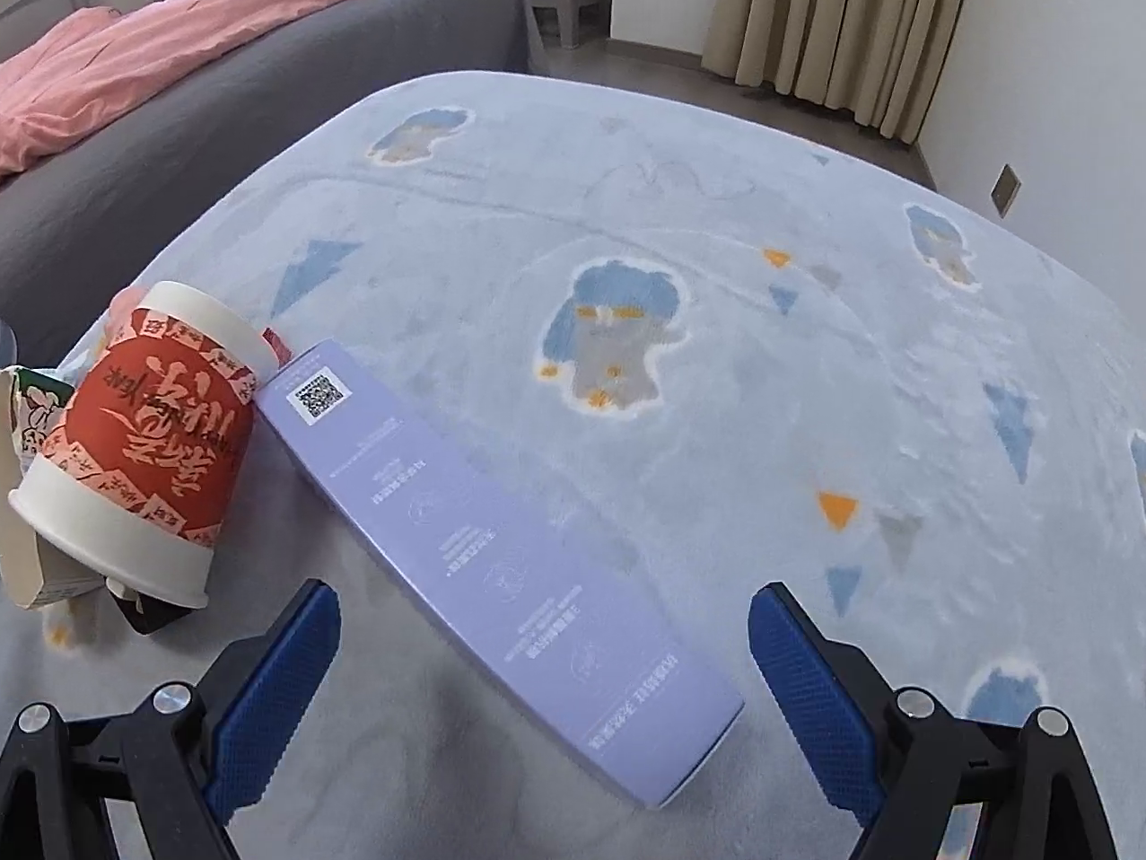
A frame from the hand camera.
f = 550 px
> In the real world, how wide is the long purple carton at (x=496, y=559)? Give it in inches. Return JSON.
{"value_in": 1.3}
> Could you estimate how far the long purple carton at (x=496, y=559) is from the camera? Give it in inches. Return JSON.
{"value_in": 4.7}
> Where along the depth axis is the pale blue cartoon-print blanket at (x=725, y=214), counting from the camera? Give it in inches. Return JSON.
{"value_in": 10.4}
> Report the depth value at the red-and-white paper cup at (x=142, y=456). Give it in inches. Return JSON.
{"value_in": 4.5}
